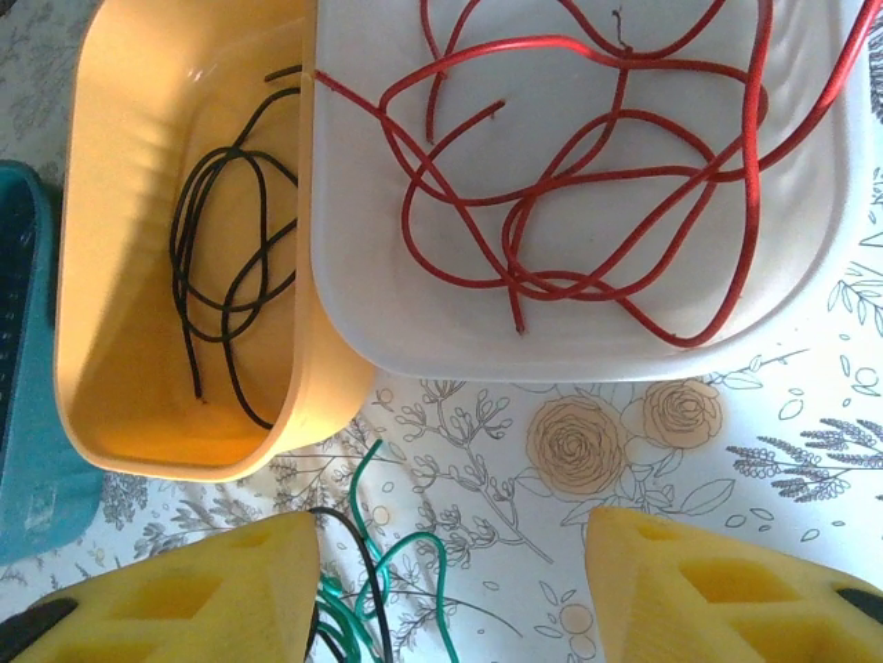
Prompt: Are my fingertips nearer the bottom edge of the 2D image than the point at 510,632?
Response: no

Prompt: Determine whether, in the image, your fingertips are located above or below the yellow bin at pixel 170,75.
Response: below

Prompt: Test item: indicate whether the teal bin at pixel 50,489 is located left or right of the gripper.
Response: left

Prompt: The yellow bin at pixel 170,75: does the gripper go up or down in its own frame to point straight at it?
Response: up

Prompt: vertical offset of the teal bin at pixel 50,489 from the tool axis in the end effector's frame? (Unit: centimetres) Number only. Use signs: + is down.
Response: 14

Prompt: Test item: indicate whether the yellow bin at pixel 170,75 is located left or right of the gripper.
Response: left

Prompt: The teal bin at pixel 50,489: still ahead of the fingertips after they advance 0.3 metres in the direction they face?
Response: no

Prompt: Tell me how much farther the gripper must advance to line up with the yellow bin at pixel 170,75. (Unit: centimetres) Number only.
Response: 27

